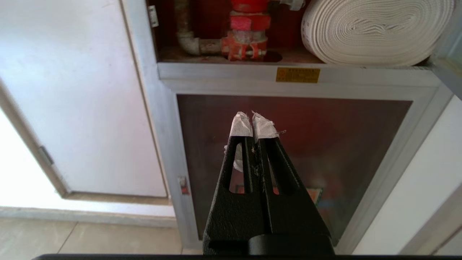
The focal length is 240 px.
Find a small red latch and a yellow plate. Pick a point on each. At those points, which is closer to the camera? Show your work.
Small red latch: pixel (183, 185), depth ≈ 76.3 cm
Yellow plate: pixel (298, 74), depth ≈ 52.1 cm
Compare the depths: 52.1 < 76.3
Closer: yellow plate
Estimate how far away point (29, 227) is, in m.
1.267
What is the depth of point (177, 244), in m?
1.198
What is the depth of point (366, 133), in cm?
60.9
